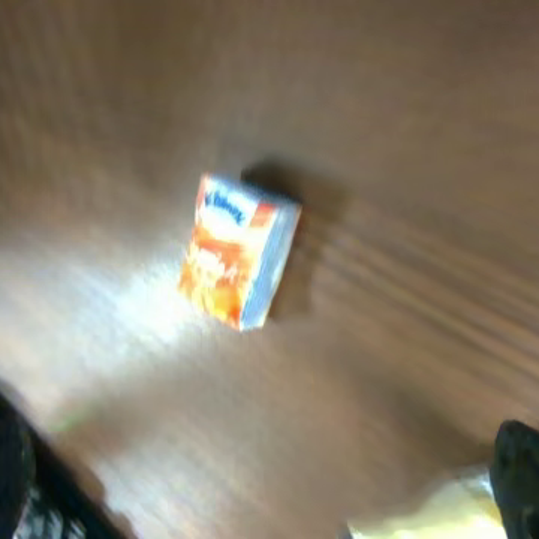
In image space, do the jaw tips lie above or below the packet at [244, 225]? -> The jaw tips appear below the packet at [244, 225] in the image.
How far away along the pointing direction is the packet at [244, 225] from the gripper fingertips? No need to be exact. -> Looks like 16 cm.
